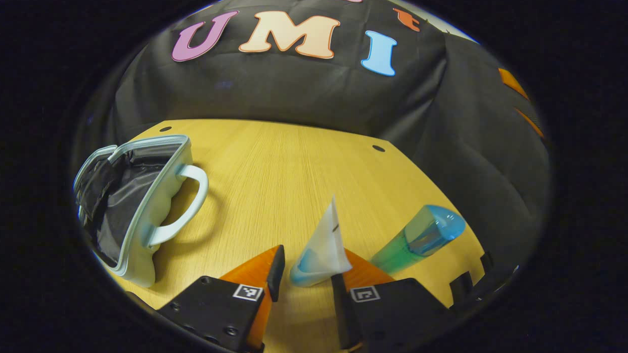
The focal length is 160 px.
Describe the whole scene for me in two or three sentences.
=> A fisheye view looks over a light wood tabletop, with a gripper with black and orange fingers at the bottom edge and a white and blue item between the fingers. A pale blue handled container with a dark interior sits on the left, and a green and blue bottle lies on the right. Behind the table is black fabric with colorful letters on it.
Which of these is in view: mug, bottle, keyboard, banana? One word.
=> Bottle
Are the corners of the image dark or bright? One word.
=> Dark
Let me know the depth of the wooden counter at (291, 167). Measure in cm. Digits only.
=> 33.6
